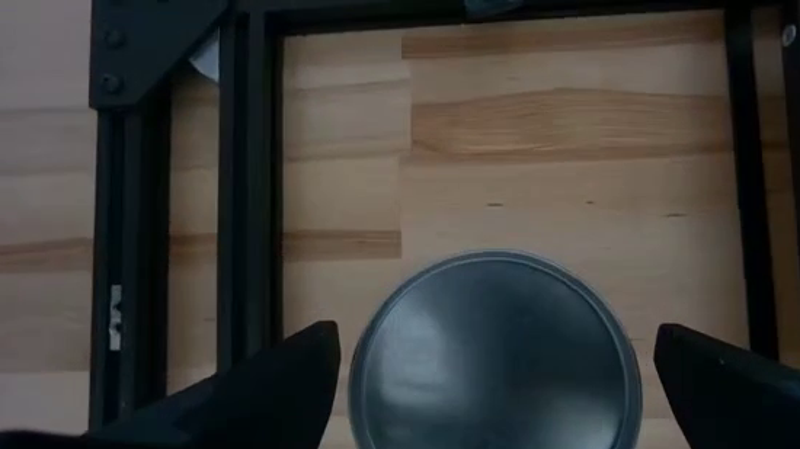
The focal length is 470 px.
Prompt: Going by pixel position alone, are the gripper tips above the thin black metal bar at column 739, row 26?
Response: No.

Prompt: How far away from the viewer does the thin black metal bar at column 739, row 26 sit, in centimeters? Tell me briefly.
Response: It's roughly 20.8 centimeters from the lens.

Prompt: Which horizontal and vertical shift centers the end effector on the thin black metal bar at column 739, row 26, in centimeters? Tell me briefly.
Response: About 11.3 centimeters right and 8.5 centimeters up.

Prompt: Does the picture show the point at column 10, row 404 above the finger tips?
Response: No.

